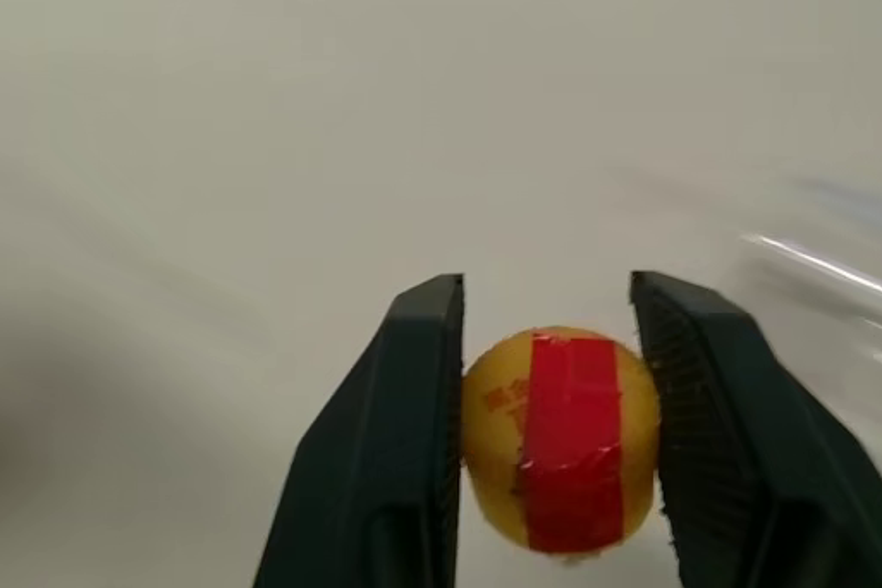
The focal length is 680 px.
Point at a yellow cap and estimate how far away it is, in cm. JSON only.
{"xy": [557, 439], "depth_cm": 7.5}
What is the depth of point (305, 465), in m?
0.063
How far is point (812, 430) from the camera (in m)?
0.063
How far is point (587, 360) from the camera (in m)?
0.082
